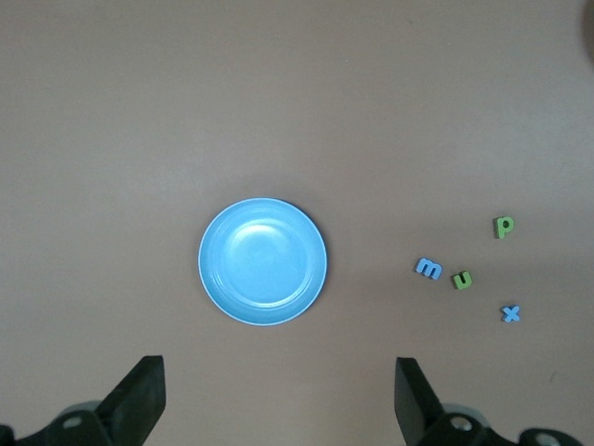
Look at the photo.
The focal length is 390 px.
From the viewpoint of this photo, the blue plate @ (263, 261) is 62.4 centimeters away.
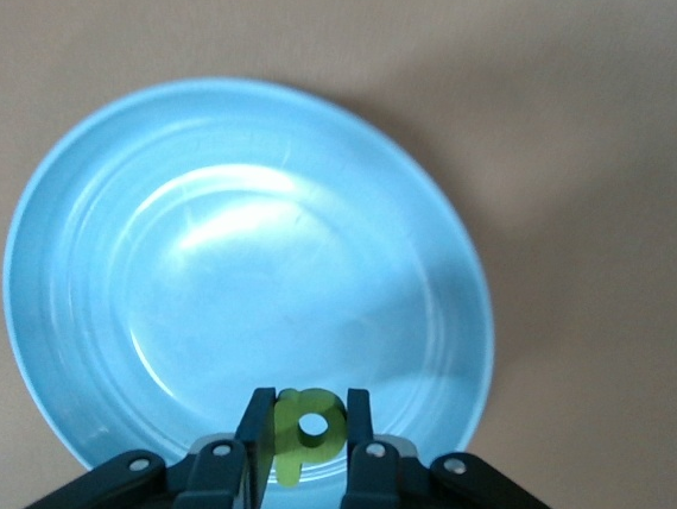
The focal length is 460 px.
From the viewpoint of this photo, the blue plate @ (246, 206) is 18.7 centimeters away.
